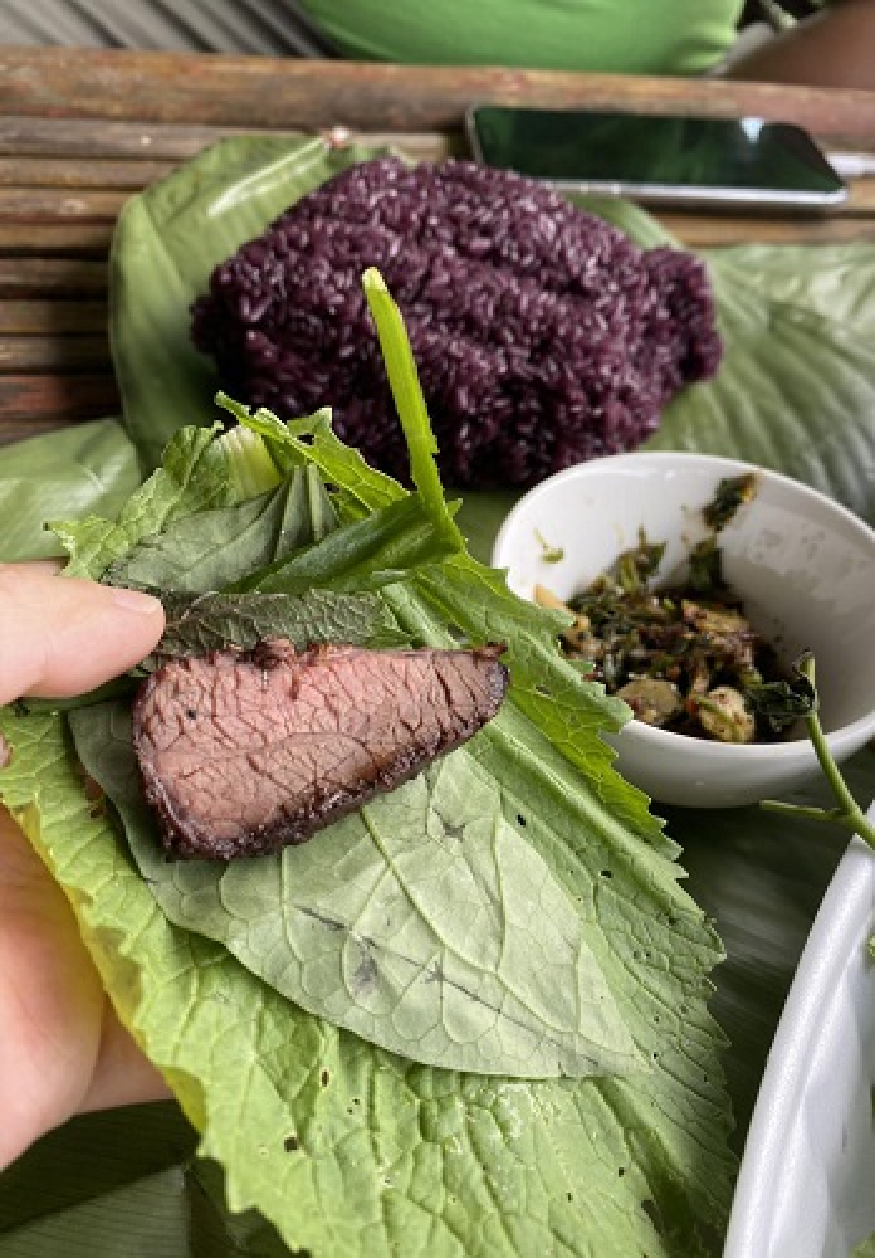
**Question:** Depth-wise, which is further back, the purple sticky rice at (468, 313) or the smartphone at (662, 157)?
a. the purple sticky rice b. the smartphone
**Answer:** b

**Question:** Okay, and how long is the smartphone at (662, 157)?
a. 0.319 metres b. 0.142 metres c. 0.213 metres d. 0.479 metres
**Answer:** b

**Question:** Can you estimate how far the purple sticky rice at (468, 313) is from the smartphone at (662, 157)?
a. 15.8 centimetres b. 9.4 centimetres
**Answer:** a

